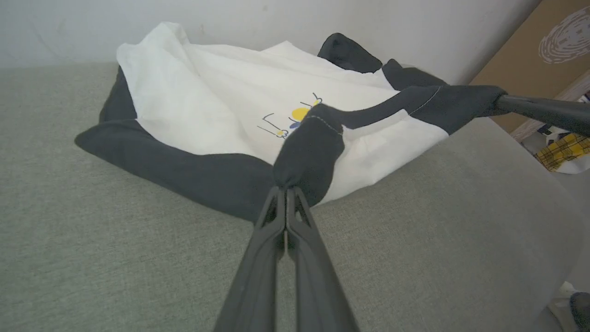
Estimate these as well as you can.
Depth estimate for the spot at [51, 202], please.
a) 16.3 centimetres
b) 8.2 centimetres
a
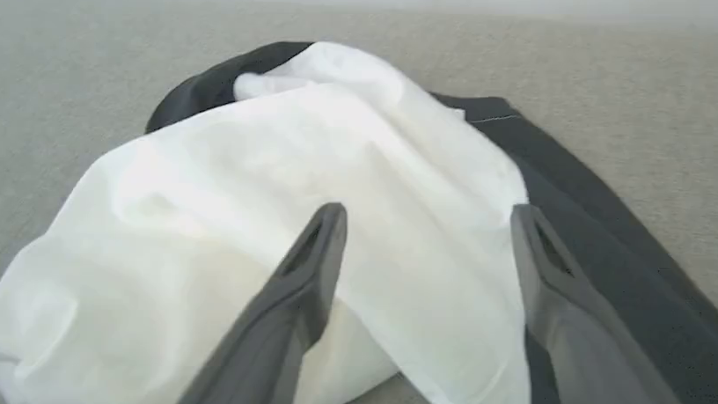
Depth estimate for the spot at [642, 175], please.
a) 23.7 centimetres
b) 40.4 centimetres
a
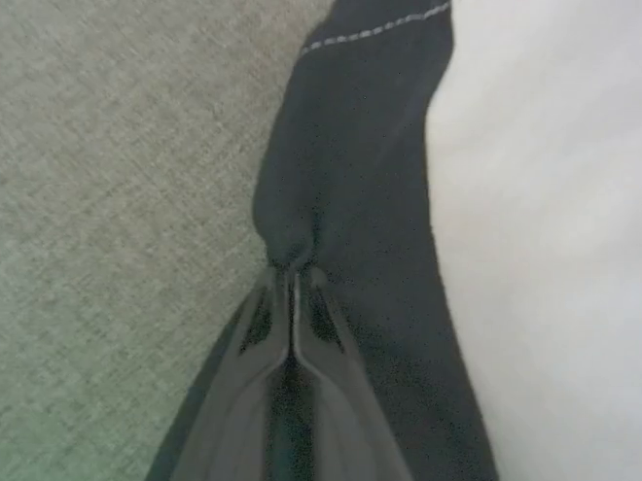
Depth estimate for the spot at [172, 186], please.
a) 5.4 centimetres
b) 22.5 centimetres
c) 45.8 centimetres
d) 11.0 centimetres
d
